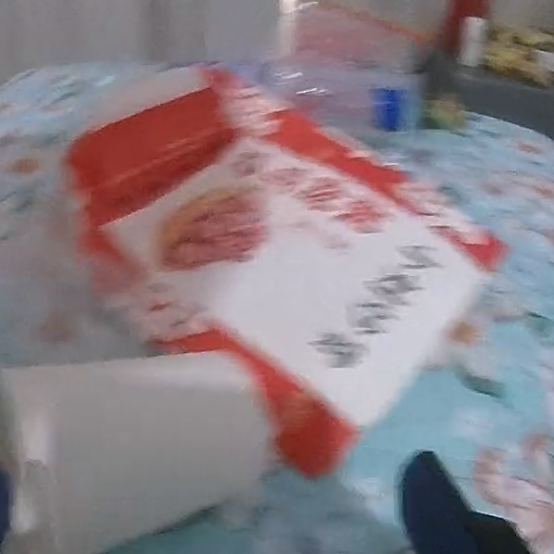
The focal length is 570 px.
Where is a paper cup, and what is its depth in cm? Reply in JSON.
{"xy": [124, 457], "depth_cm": 16.4}
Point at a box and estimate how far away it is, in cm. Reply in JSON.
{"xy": [283, 260], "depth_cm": 27.7}
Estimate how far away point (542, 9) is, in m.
1.081
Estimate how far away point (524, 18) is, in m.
1.103
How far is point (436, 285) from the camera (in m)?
0.255
